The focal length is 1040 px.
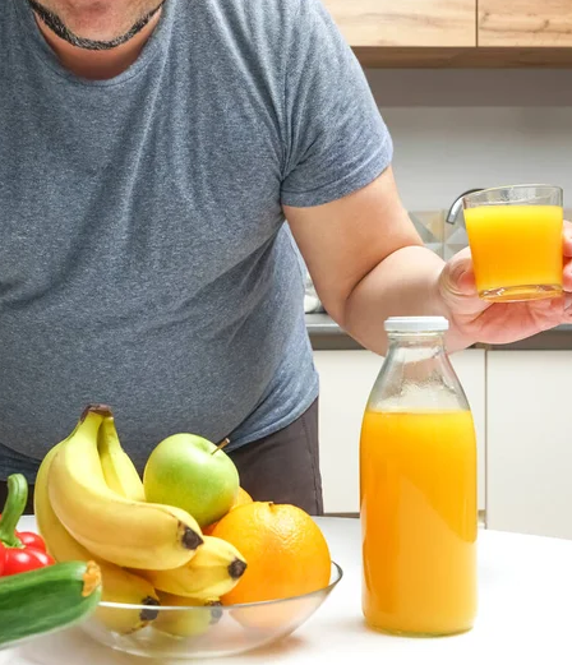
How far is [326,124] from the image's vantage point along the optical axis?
120 centimetres

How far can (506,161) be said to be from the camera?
3.06m

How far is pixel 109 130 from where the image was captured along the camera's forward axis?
46.4 inches

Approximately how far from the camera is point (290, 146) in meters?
1.21

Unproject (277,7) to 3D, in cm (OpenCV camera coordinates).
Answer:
(-1, -38, 121)

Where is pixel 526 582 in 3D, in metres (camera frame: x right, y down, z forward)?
(0.20, 0.21, 0.87)

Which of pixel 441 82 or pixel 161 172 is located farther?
pixel 441 82

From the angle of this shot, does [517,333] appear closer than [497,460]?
Yes

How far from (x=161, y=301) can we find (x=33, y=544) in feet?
1.73

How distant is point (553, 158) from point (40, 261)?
2.21m

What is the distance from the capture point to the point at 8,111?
46.5 inches

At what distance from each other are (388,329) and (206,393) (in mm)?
615

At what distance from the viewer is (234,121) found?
120 centimetres

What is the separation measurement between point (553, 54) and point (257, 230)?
1904mm

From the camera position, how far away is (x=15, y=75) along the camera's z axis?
3.88 feet

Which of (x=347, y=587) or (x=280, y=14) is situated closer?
(x=347, y=587)

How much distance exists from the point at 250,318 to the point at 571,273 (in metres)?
0.45

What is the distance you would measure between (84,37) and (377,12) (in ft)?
5.45

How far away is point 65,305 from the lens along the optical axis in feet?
3.98

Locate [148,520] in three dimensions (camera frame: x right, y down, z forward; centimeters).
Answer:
(-8, 12, 64)

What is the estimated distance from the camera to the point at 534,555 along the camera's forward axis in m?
0.95

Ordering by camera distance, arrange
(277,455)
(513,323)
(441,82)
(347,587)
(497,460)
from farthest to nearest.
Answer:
(441,82)
(497,460)
(277,455)
(513,323)
(347,587)

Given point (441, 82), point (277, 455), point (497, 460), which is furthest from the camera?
point (441, 82)
